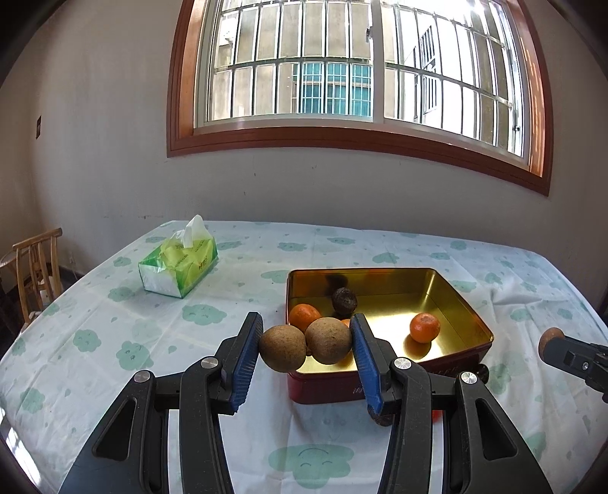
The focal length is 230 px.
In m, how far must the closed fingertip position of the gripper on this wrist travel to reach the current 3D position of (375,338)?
0.05

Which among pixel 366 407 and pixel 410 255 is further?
pixel 410 255

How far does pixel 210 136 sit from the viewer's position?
681 millimetres

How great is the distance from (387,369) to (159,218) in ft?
3.40

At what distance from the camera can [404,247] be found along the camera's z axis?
540mm

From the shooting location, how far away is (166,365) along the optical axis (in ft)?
0.71

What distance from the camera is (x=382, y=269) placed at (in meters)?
0.34

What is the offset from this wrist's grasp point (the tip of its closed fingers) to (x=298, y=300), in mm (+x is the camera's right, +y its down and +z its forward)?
(-11, 29, 213)

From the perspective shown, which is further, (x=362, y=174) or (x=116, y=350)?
(x=362, y=174)

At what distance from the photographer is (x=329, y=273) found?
13.29 inches

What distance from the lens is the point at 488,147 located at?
2.070 feet

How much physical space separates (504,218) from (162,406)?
1.01 m

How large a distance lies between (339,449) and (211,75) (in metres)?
1.20

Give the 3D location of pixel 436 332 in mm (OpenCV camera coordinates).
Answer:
(165, 94, 251)

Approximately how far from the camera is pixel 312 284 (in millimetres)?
343

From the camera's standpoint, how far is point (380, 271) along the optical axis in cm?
34.3

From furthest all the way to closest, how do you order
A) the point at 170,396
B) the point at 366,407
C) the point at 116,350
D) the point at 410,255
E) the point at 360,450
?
the point at 410,255, the point at 116,350, the point at 366,407, the point at 360,450, the point at 170,396

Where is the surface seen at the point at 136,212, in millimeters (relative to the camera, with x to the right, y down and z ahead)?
(-775, -207, 858)

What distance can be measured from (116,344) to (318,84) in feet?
3.34

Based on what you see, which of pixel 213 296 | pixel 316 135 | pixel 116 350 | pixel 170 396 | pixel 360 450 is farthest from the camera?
pixel 316 135

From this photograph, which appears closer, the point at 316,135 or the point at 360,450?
the point at 360,450

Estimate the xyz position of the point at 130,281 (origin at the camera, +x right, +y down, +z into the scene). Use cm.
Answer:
(-34.4, 4.6, 36.4)

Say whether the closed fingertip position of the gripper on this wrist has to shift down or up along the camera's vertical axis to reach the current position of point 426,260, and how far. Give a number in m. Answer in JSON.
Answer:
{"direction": "up", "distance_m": 0.029}

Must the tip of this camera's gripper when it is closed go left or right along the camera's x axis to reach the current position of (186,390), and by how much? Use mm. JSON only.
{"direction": "left", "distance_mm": 40}

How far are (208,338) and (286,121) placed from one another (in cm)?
72.7

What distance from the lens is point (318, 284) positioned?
34.3 centimetres

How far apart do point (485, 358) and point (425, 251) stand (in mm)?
344
